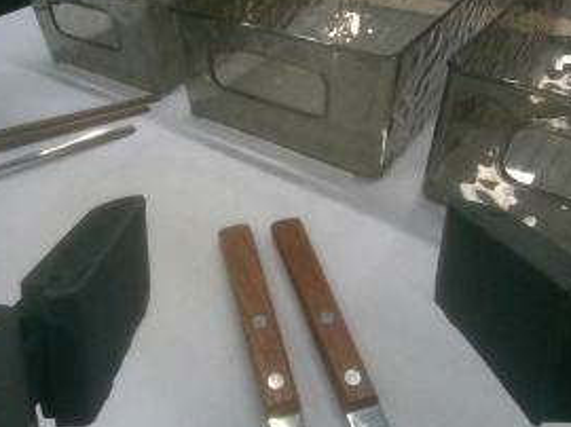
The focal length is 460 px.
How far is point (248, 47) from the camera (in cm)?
26.2
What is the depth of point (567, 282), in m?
0.067
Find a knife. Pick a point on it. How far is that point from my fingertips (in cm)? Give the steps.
Where the fingertips would meet: at (287, 221), depth ≈ 11.2 cm
Knife: at (356, 392), depth ≈ 16.5 cm
Forward = object depth - fingertip depth = 16.5 - 11.2 = 5.3 cm
Right of the fingertips ≈ 2.9 cm
Down from the fingertips ≈ 6.5 cm
Total distance = sqrt(forward^2 + right^2 + down^2) = sqrt(5.3^2 + 2.9^2 + 6.5^2) = 8.9 cm
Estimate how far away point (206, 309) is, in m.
0.209
